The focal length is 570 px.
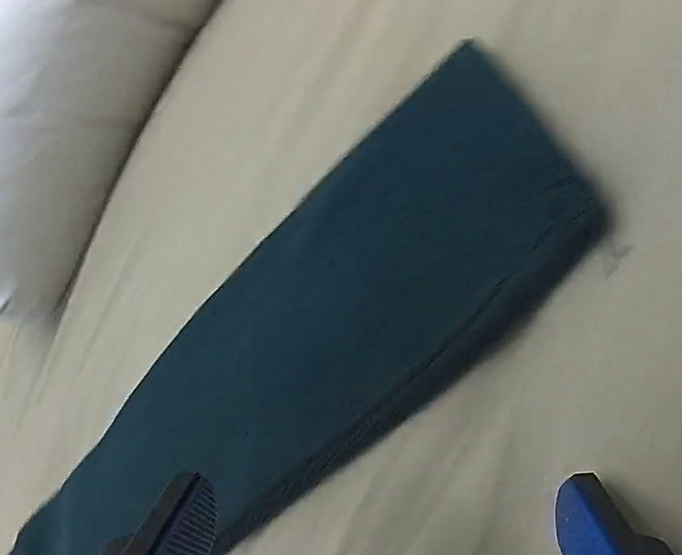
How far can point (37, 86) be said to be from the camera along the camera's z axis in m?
0.400

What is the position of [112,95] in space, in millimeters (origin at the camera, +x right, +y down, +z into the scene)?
(-199, -161, 450)

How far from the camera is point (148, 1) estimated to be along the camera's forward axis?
0.433 metres

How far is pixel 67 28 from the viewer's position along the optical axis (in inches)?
15.64

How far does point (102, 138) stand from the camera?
460mm

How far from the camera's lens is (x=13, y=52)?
38.2 cm

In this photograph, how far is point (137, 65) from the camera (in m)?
0.455

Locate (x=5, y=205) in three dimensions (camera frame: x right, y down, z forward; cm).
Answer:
(-28.2, -6.6, 41.7)

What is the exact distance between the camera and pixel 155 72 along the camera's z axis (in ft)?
1.553

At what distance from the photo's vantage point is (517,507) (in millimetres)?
96

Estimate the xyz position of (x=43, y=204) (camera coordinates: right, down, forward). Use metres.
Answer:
(-0.255, -0.068, 0.439)

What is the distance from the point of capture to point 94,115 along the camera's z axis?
1.458 feet
